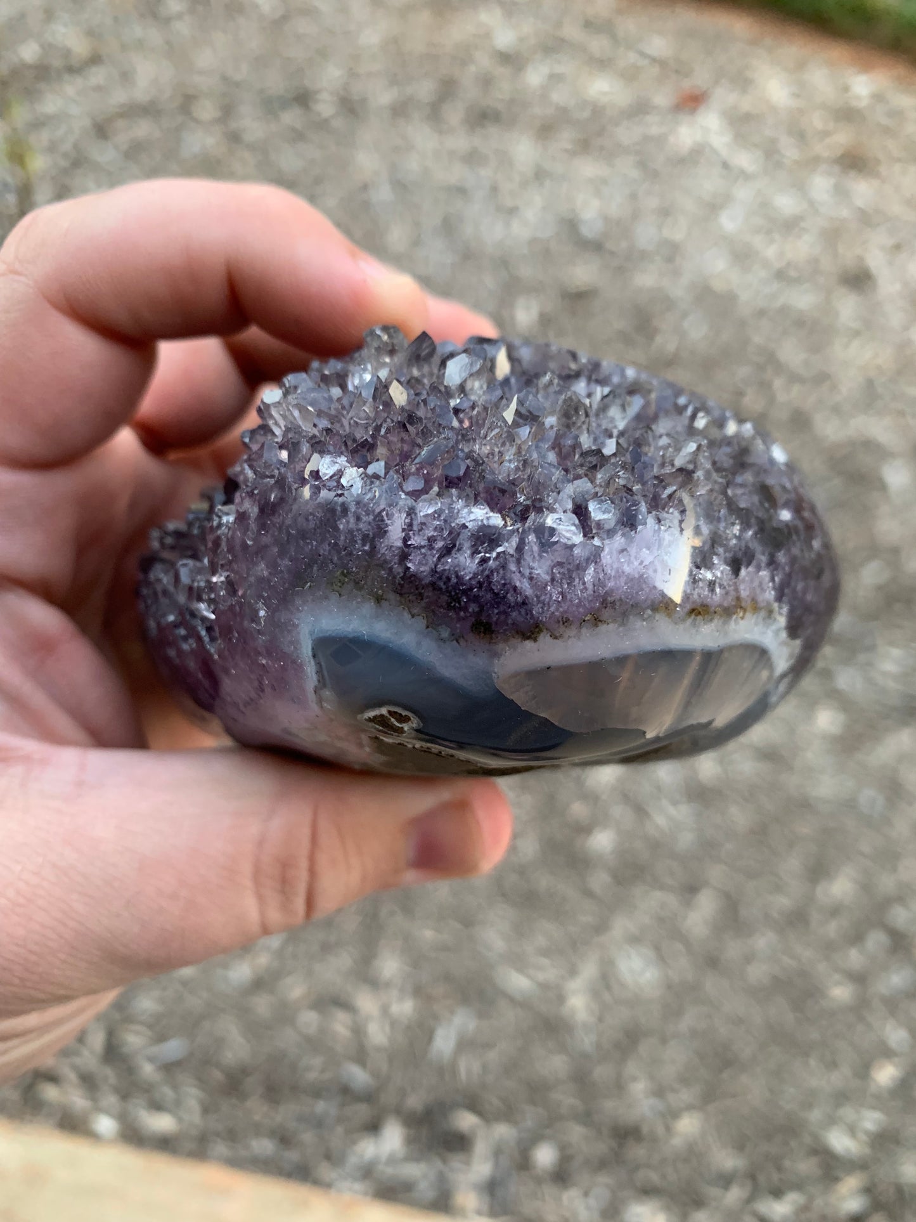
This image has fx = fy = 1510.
Question: How much length does the mineral specimen seen at 492,564 have? A rough figure will do. Spell it out.
Answer: Four inches.

Question: Estimate depth: the mineral specimen seen at 492,564. A rough figure will do. Spell it out.
Answer: Eight inches.

